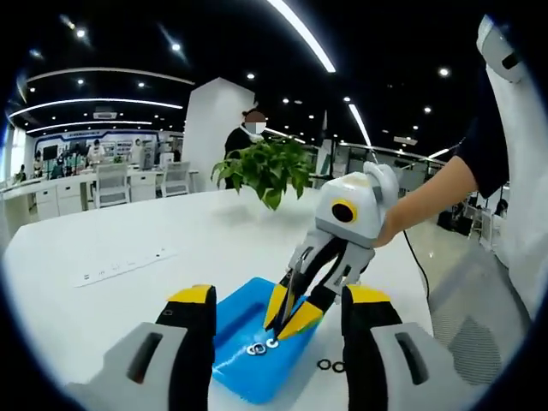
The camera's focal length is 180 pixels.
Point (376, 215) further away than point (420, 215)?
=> No.
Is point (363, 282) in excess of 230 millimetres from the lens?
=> Yes.
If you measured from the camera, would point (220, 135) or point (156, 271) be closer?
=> point (156, 271)
